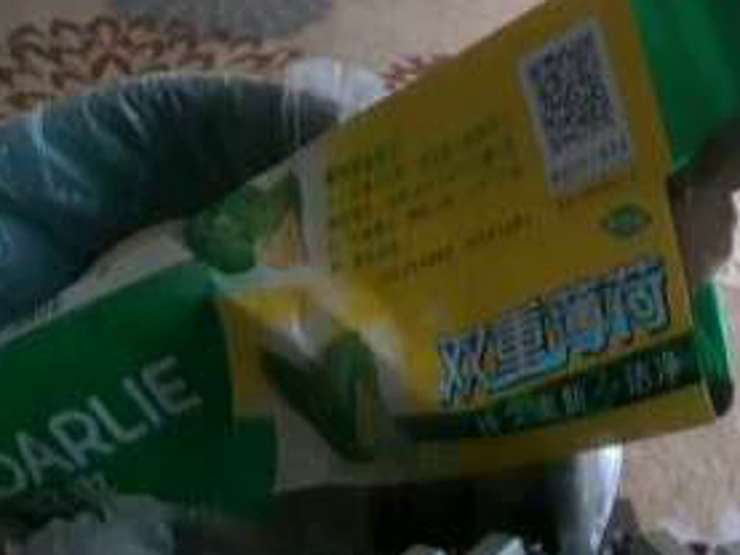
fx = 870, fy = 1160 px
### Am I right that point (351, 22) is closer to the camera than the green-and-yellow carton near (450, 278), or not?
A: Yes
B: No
B

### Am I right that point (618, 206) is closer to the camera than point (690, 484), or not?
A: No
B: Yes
B

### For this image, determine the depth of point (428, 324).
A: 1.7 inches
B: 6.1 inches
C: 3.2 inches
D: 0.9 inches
B

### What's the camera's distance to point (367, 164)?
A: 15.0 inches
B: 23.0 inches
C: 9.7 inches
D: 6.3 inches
D

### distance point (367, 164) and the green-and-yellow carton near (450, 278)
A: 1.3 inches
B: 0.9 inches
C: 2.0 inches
B

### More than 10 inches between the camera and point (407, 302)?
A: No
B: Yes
A

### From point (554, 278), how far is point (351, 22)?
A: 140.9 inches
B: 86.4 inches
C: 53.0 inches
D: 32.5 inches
C

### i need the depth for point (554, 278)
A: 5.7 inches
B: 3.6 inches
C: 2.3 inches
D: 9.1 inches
A

